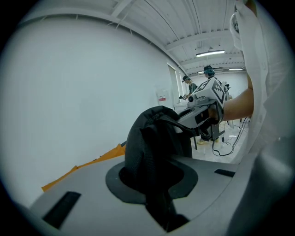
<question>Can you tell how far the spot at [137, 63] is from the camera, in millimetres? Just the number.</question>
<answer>1111</answer>
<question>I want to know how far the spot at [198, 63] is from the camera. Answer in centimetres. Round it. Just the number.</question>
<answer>309</answer>
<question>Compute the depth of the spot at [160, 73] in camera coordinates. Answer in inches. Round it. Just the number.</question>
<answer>68</answer>
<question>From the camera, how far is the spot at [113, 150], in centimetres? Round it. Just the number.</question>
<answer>67</answer>
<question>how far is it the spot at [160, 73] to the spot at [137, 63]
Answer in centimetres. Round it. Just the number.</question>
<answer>85</answer>
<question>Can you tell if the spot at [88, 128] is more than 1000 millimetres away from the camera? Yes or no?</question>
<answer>No</answer>
